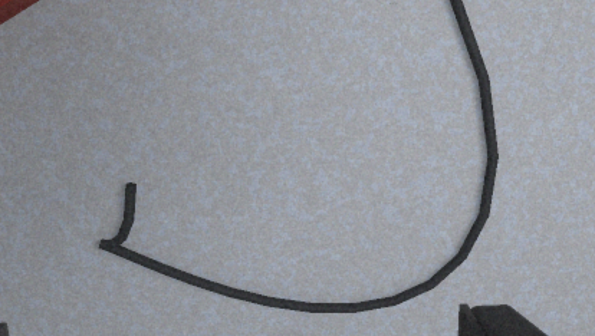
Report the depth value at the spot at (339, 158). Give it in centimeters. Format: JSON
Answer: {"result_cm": 34.7}
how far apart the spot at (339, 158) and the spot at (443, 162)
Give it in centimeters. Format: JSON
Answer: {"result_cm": 5.5}
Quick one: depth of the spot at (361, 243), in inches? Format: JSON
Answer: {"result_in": 14.3}
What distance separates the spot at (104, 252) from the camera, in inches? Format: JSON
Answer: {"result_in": 14.3}
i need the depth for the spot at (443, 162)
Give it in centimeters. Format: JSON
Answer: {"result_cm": 34.9}
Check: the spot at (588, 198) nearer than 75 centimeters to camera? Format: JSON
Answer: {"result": true}
